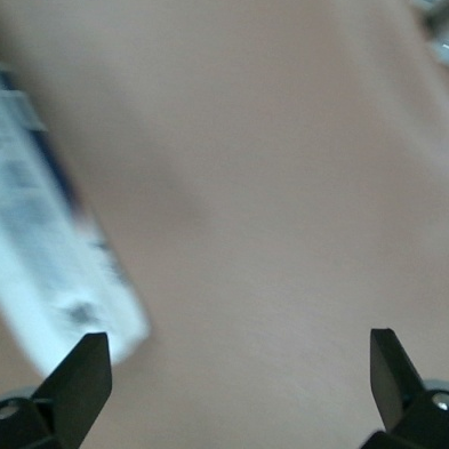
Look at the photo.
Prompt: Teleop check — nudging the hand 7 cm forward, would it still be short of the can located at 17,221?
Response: yes

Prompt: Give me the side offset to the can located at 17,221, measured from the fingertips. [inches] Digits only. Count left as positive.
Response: 5.9

